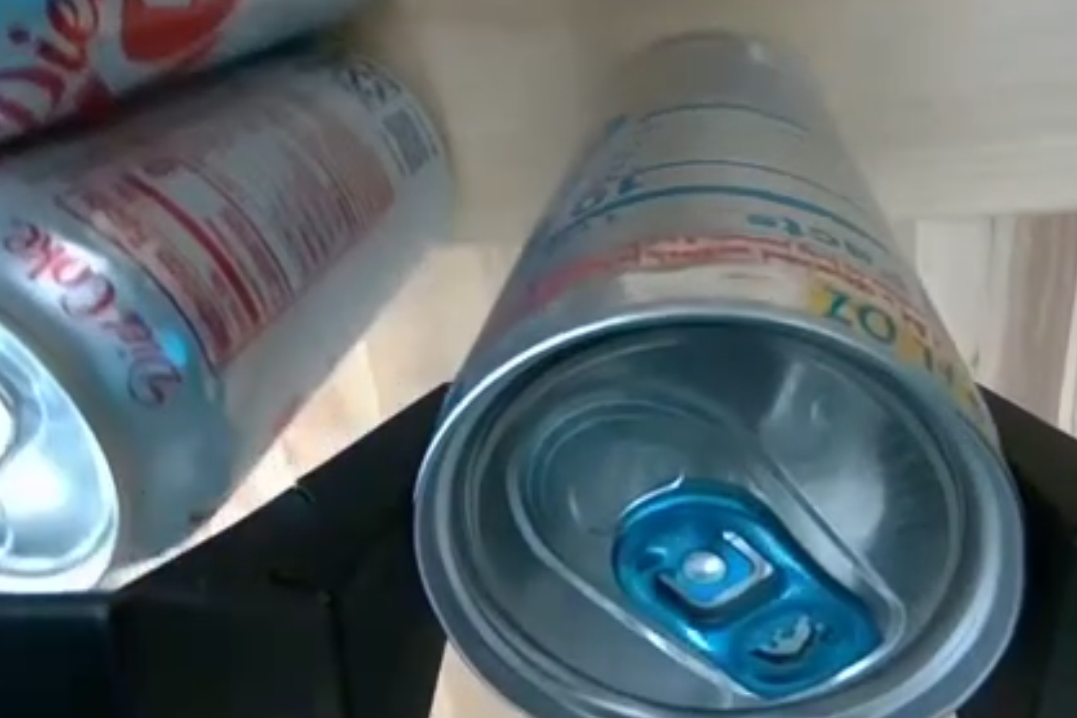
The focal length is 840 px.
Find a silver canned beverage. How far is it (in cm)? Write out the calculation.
Pixel: (721, 523)
Edges: (458, 383), (969, 383)
Span in pixels = 969 - 458 = 511 px
Physical span ≈ 4.4 cm
Distance from the camera = focal length × physical span / span in pixels = 840 × 4.4 / 511 = 7.2 cm
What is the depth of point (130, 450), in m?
0.103
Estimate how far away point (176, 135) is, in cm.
13.3
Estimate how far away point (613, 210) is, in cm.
8.8
